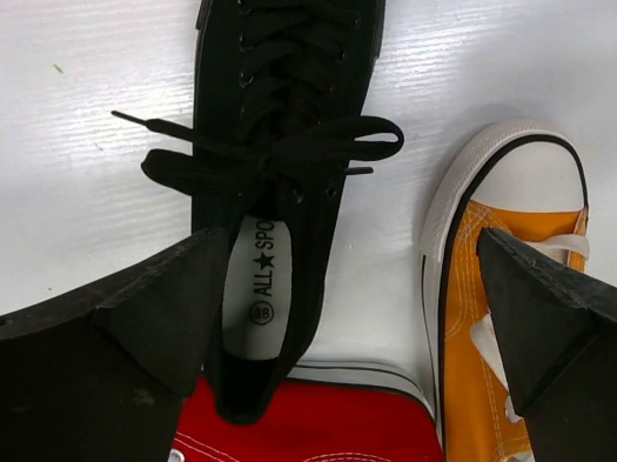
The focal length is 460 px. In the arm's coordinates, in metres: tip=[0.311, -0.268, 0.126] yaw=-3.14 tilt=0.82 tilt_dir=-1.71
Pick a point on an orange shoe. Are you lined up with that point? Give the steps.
Orange shoe: pixel (516, 180)
Spot straight below the gripper: (336, 209)
Offset right in the picture ~ 0.090 m
Offset up in the picture ~ 0.012 m
Picture right, in the arm's axes = (cos(yaw), sin(yaw)) = (cos(-3.14), sin(-3.14)) = (-1.000, -0.002)
Picture up, in the arm's axes = (-sin(yaw), cos(yaw)) = (0.002, -1.000)
Move = offset right * picture right + offset up * picture up = 0.090 * (-1.000, -0.002) + 0.012 * (0.002, -1.000) = (-0.090, -0.012) m
Target = tip + move = (0.311, -0.268) + (-0.090, -0.012) = (0.221, -0.280) m
Distance to move = sqrt((-0.090)**2 + (-0.012)**2) = 0.091 m
Lined up (within 0.02 m)? 0.091 >= 0.02, so no
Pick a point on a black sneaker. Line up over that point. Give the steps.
Black sneaker: pixel (292, 12)
Spot straight below the gripper: (336, 209)
Offset right in the picture ~ -0.018 m
Offset up in the picture ~ 0.090 m
Picture right, in the arm's axes = (cos(yaw), sin(yaw)) = (cos(-3.14), sin(-3.14)) = (-1.000, -0.002)
Picture up, in the arm's axes = (-sin(yaw), cos(yaw)) = (0.002, -1.000)
Move = offset right * picture right + offset up * picture up = -0.018 * (-1.000, -0.002) + 0.090 * (0.002, -1.000) = (0.018, -0.090) m
Target = tip + move = (0.311, -0.268) + (0.018, -0.090) = (0.329, -0.358) m
Distance to move = sqrt(0.018**2 + (-0.090)**2) = 0.092 m
Lined up to begin with (within 0.02 m)? 0.092 >= 0.02, so no
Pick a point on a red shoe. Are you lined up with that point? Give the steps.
Red shoe: pixel (315, 421)
Spot straight below the gripper: (336, 209)
Offset right in the picture ~ -0.011 m
Offset up in the picture ~ -0.108 m
Picture right, in the arm's axes = (cos(yaw), sin(yaw)) = (cos(-3.14), sin(-3.14)) = (-1.000, -0.002)
Picture up, in the arm's axes = (-sin(yaw), cos(yaw)) = (0.002, -1.000)
Move = offset right * picture right + offset up * picture up = -0.011 * (-1.000, -0.002) + (-0.108) * (0.002, -1.000) = (0.011, 0.108) m
Target = tip + move = (0.311, -0.268) + (0.011, 0.108) = (0.322, -0.160) m
Distance to move = sqrt(0.011**2 + 0.108**2) = 0.109 m
Lined up (within 0.02 m)? 0.109 >= 0.02, so no
